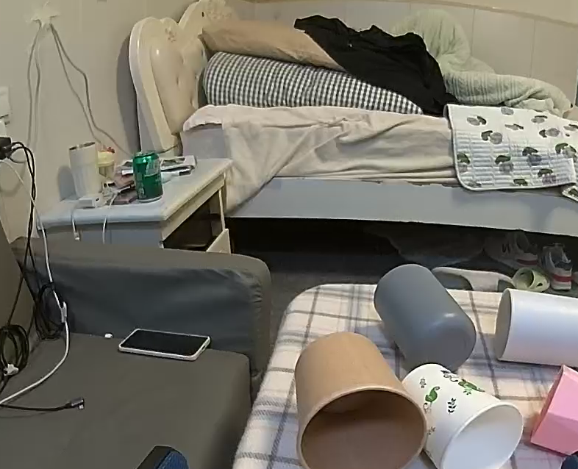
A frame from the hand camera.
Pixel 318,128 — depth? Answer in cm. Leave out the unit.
144.1

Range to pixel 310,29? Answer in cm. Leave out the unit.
168.6

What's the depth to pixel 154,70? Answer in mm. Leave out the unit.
1428

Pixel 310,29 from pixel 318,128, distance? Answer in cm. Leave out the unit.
53.9

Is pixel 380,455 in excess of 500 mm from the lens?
no

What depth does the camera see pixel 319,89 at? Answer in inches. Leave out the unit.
61.5

